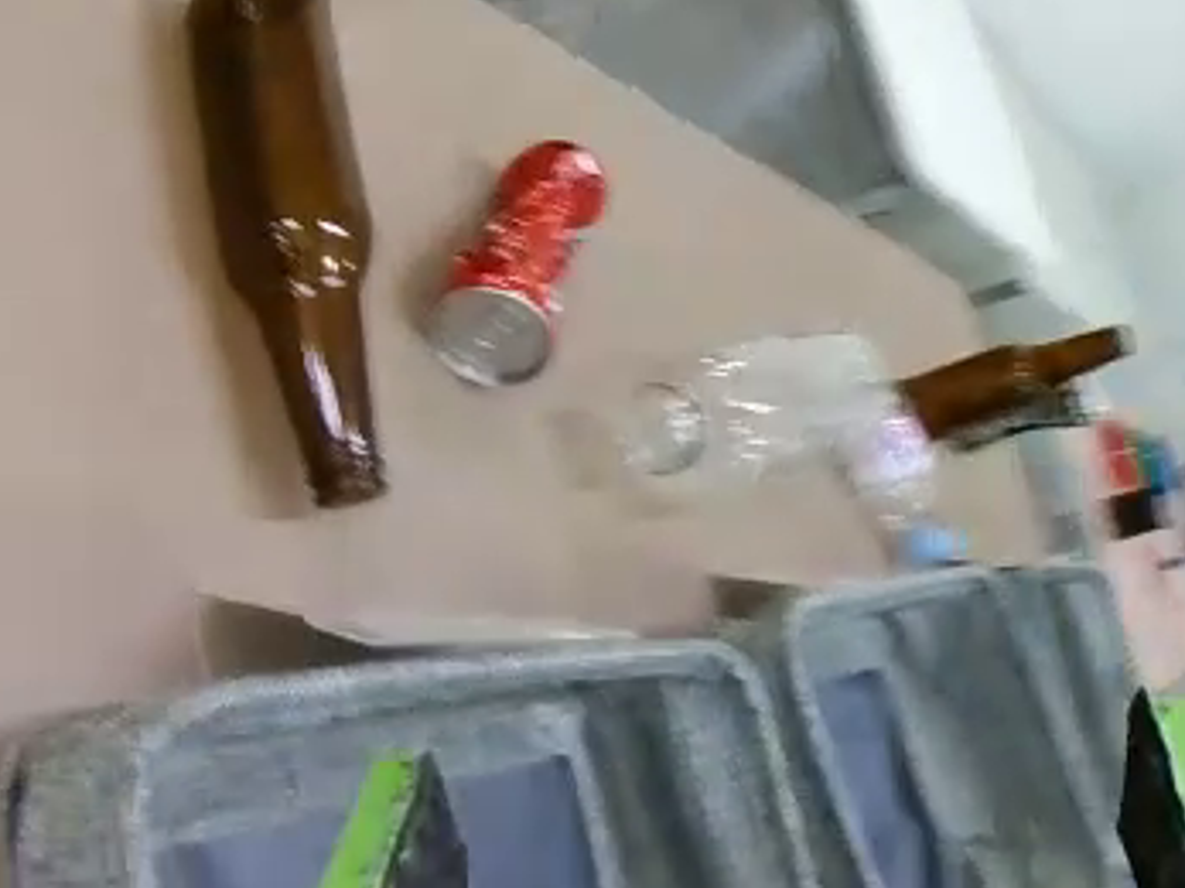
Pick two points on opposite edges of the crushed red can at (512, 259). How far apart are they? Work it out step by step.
Real size ≈ 4.5 cm
Edges: (465, 243), (565, 278)
Apparent size = √((565 - 465)² + (278 - 243)²) = 106 px
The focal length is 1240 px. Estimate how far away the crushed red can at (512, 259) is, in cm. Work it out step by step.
Distance = focal length × real size / apparent size = 1240 × 4.5 / 106 = 52.6 cm
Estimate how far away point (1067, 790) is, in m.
0.714
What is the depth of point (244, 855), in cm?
33.1
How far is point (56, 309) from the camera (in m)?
0.337
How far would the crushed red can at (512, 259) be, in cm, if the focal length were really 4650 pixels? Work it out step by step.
Distance = focal length × real size / apparent size = 4650 × 4.5 / 106 = 197.4 cm
